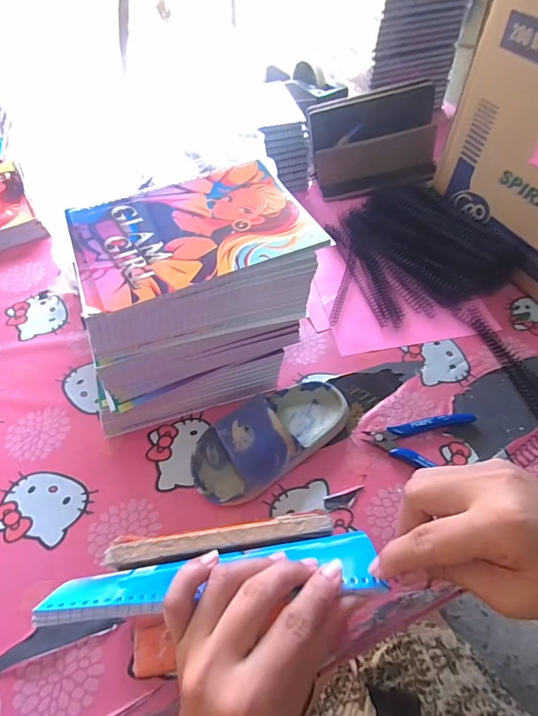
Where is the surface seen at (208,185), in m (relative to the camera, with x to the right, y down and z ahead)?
(-0.059, -0.169, 0.413)

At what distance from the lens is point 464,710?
0.407 m

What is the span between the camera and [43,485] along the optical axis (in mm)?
424

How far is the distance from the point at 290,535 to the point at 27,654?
25.0 cm

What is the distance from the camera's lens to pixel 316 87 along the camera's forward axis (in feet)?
2.613

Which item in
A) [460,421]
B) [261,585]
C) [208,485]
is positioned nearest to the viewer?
[261,585]

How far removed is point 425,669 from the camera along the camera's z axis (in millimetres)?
439

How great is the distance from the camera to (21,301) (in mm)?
584

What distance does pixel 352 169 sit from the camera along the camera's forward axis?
28.37 inches

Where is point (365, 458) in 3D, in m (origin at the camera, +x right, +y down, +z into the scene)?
(0.101, 0.105, 0.437)

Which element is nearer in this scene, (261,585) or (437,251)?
(261,585)

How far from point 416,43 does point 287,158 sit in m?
0.415

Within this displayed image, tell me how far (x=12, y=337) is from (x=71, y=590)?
0.404m

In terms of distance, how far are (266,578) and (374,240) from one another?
1.729ft

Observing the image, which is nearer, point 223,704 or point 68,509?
point 223,704

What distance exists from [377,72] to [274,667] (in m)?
0.983

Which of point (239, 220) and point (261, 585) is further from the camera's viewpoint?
point (239, 220)

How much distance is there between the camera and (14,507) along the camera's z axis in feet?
1.347

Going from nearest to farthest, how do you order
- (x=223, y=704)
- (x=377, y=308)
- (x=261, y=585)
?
(x=223, y=704), (x=261, y=585), (x=377, y=308)

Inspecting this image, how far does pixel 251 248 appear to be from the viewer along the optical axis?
0.360m

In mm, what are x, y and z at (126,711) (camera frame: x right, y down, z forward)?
(-108, 268, 314)

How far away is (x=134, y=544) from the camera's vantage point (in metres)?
0.284

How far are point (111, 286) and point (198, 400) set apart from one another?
0.169 meters
